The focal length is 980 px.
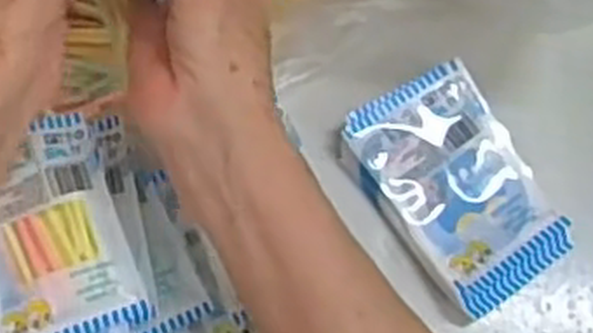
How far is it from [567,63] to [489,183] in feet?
0.27

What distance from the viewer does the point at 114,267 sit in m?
0.44

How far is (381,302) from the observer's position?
37.6 centimetres

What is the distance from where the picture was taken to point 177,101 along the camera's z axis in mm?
393

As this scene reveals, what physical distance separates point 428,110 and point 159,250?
0.15 metres

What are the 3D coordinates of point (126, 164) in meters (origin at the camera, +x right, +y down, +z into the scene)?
(-0.083, -0.001, 0.475)

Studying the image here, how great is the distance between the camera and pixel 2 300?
1.416ft

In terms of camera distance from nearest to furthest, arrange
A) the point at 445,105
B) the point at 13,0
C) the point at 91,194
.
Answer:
the point at 13,0
the point at 91,194
the point at 445,105

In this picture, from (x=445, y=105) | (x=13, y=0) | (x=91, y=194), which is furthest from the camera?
(x=445, y=105)

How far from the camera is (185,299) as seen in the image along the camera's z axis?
0.46m

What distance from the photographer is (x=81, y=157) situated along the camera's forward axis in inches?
18.02

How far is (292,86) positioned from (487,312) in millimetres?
149

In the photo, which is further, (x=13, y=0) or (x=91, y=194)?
(x=91, y=194)

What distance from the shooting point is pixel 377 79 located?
1.696 ft

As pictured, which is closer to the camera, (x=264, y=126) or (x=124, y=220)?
(x=264, y=126)

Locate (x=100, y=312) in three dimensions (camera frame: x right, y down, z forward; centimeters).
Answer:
(-8.6, 6.4, 43.2)

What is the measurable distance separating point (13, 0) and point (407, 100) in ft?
0.69

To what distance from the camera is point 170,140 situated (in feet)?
1.30

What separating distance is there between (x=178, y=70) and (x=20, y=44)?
0.204 ft

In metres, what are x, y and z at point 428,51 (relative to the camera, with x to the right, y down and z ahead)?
(0.070, -0.061, 0.514)

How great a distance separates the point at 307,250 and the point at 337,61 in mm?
155

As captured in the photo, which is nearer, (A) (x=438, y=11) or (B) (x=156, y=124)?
(B) (x=156, y=124)

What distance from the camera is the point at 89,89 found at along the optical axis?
50.1 cm
